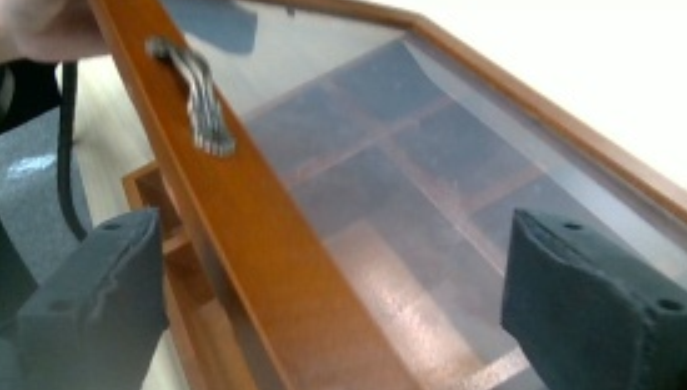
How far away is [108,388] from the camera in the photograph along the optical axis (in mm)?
72

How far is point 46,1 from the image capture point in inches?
12.01

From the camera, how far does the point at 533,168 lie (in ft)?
0.815

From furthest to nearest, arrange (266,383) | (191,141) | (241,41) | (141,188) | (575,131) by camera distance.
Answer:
(141,188)
(575,131)
(241,41)
(191,141)
(266,383)

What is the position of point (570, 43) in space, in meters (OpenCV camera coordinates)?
(0.150, -0.100, 0.380)

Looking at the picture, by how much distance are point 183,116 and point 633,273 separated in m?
0.117

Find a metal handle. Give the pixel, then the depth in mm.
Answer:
(196, 98), 158 mm

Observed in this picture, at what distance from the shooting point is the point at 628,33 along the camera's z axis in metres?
0.376

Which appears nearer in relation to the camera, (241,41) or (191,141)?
(191,141)

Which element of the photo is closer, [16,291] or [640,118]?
[640,118]

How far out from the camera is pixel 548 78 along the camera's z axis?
1.189 feet

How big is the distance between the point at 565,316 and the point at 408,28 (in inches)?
11.26

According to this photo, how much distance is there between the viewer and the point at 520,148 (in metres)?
0.259

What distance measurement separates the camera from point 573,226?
99 millimetres

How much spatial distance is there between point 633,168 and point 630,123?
8.8 cm

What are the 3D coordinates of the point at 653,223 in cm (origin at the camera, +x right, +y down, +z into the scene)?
(12.3, 1.2, 23.1)

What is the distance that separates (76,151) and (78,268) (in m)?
0.385

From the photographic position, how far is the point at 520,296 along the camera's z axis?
0.327 feet
